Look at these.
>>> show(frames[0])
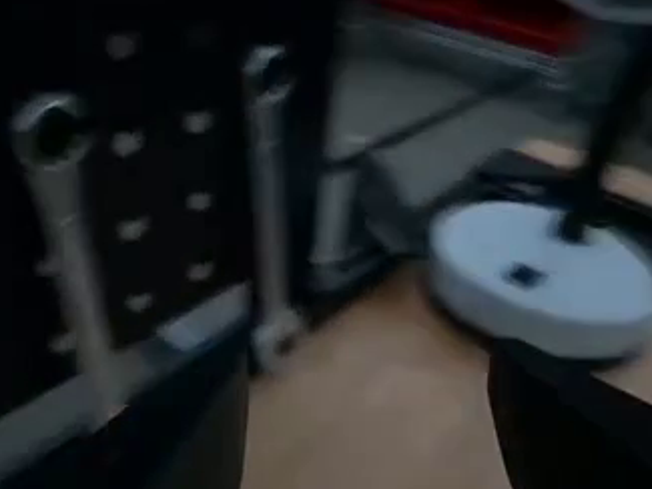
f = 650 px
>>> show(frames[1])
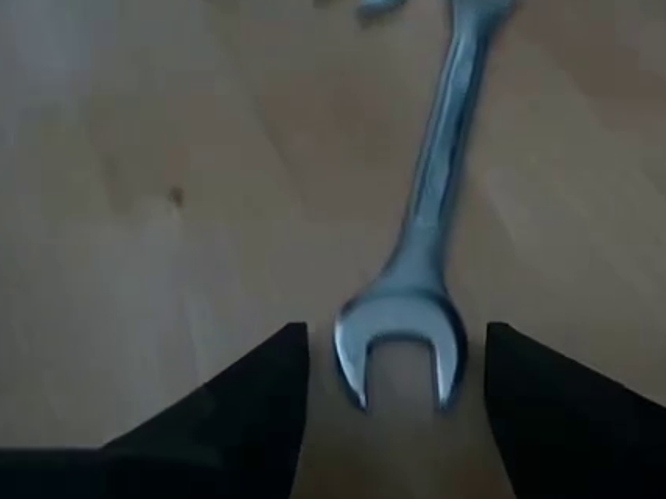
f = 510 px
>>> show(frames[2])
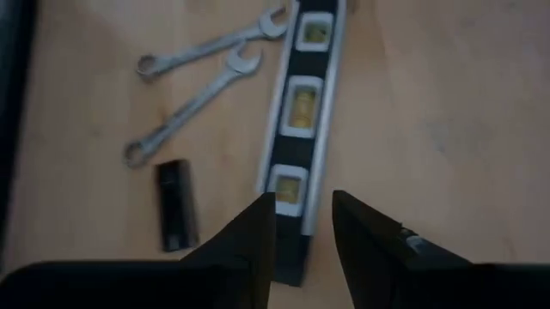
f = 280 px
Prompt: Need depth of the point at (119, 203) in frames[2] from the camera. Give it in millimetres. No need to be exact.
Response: 229 mm

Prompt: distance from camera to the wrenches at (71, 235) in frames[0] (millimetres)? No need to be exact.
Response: 196 mm

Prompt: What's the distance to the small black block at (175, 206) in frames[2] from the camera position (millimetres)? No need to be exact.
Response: 203 mm

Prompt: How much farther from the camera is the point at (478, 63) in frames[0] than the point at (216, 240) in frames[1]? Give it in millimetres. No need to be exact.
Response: 3269 mm

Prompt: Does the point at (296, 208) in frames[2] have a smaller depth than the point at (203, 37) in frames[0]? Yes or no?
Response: Yes

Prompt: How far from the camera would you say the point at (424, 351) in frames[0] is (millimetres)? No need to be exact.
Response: 330 mm

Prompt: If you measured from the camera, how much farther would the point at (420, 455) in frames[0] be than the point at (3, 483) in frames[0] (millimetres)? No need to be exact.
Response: 56 mm

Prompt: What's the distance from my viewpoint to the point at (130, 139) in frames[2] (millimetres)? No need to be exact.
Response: 240 mm

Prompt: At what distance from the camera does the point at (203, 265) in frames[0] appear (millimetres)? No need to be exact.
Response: 264 mm

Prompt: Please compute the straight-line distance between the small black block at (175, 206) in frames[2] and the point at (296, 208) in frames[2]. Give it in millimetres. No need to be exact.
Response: 90 mm

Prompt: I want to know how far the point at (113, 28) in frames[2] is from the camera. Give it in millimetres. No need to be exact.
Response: 275 mm

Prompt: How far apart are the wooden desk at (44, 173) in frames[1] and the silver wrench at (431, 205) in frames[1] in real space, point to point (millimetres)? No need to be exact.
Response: 99 mm

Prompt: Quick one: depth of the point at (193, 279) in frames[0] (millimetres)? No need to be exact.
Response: 263 mm

